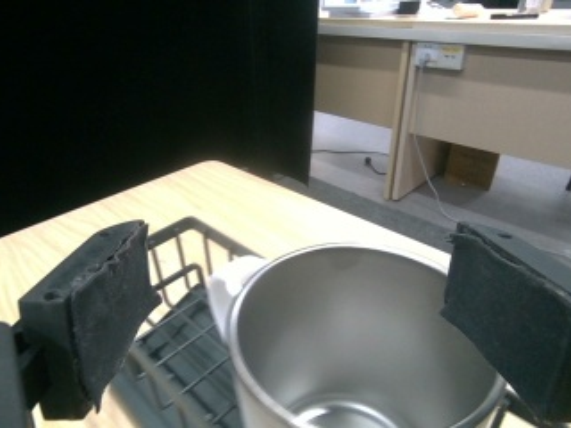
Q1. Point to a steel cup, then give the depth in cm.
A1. (357, 339), 17.9cm

